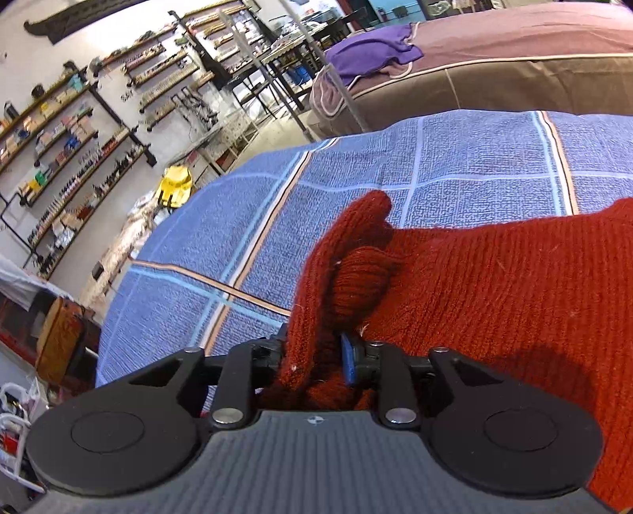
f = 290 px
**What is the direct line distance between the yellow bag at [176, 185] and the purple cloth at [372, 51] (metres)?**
I get 2.14 meters.

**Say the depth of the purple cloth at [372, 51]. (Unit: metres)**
0.62 meters.

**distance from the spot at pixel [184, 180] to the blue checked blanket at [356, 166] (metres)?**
That's roughly 2.36 meters.

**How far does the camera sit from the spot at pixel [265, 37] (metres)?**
3.61 meters from the camera.

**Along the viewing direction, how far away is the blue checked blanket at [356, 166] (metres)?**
0.34 meters.

